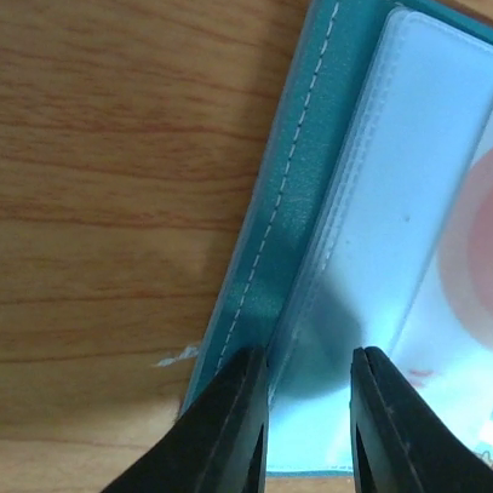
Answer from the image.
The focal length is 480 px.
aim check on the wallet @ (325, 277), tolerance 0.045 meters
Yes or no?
Yes

